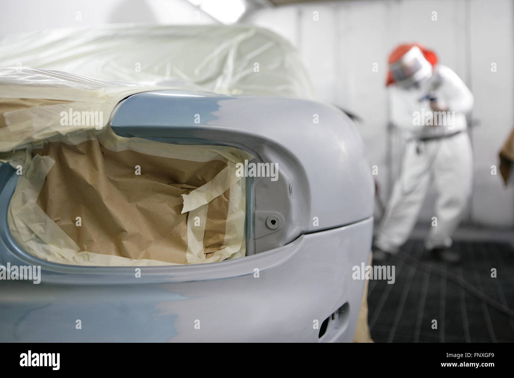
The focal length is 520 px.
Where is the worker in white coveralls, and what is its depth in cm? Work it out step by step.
Location: (427, 150)
Edges: (428, 50), (431, 256)
Size in the image = √((431 − 428)² + (256 − 50)²) = 206 px
Physical size ≈ 163.7 cm
Depth = focal length × physical size / size in the image = 520 × 163.7 / 206 = 413.2 cm
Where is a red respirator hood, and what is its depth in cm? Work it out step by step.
Location: (403, 51)
Edges: (389, 63), (431, 50)
Size in the image = √((431 − 389)² + (63 − 50)²) = 44 px
Physical size ≈ 34.6 cm
Depth = focal length × physical size / size in the image = 520 × 34.6 / 44 = 408.9 cm
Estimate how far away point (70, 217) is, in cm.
188.0
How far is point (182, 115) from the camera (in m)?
1.826
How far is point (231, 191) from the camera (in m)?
1.897
